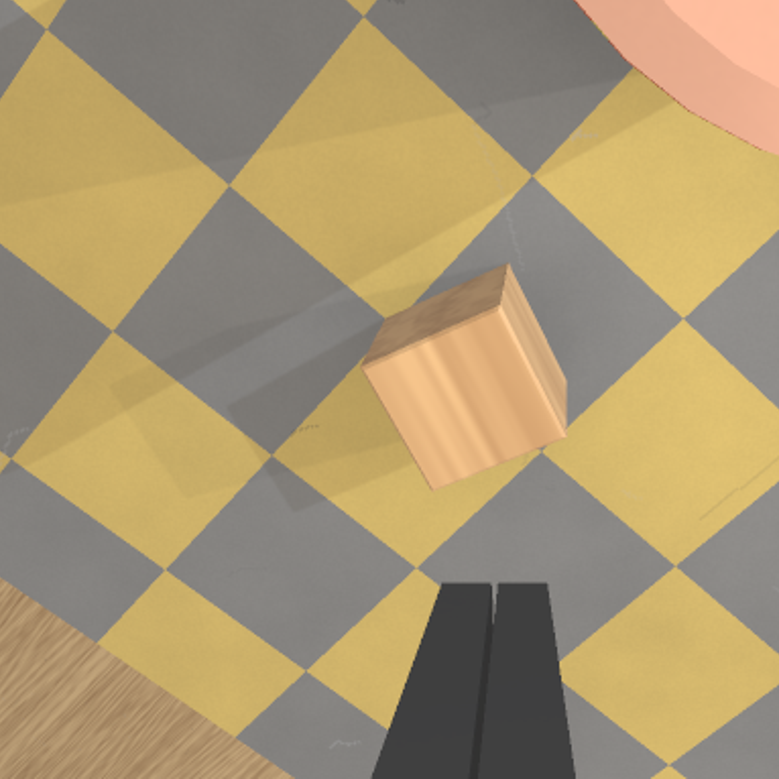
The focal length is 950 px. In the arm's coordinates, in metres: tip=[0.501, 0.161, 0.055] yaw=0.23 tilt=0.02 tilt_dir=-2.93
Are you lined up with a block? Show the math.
Block: at (468, 379)
Spot straight below the gripper: (518, 427)
Offset right in the image ≈ -0.009 m
Offset up in the image ≈ 0.009 m
Image right, in the arm's axes = (cos(yaw), sin(yaw)) = (cos(0.23), sin(0.23)) = (0.974, 0.228)
Image up, in the arm's axes = (-sin(yaw), cos(yaw)) = (-0.228, 0.974)
Move = offset right * image right + offset up * image up = -0.009 * (0.974, 0.228) + 0.009 * (-0.228, 0.974) = (-0.011, 0.007) m
New position = tip + move = (0.501, 0.161) + (-0.011, 0.007) = (0.490, 0.168) m
Length of the move = sqrt((-0.011)^2 + 0.007^2) = 0.013 m
Lined up (within 0.02 m)? 0.013 < 0.02, so yes
